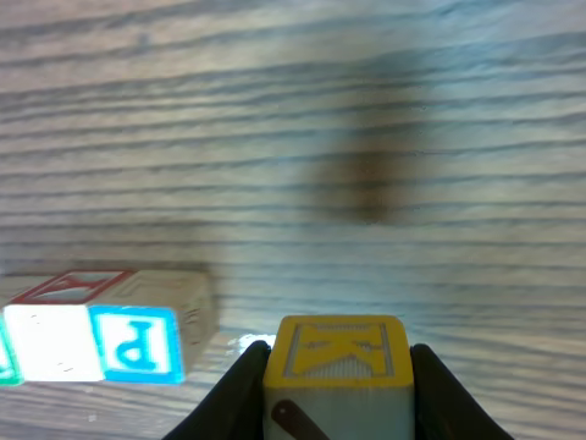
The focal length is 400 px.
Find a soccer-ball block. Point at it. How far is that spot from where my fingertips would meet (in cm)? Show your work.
Where the fingertips would meet: pixel (352, 364), depth ≈ 9.5 cm
Soccer-ball block: pixel (338, 374), depth ≈ 7.9 cm
Ahead = object depth - fingertip depth = 7.9 - 9.5 = -1.6 cm
Right of the fingertips ≈ -0.3 cm
Down from the fingertips ≈ -0.4 cm
Total distance = sqrt(ahead^2 + right^2 + down^2) = sqrt((-1.6)^2 + (-0.3)^2 + (-0.4)^2) = 1.7 cm
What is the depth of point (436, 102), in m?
0.135
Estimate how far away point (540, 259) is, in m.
0.148
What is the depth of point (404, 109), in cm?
13.6
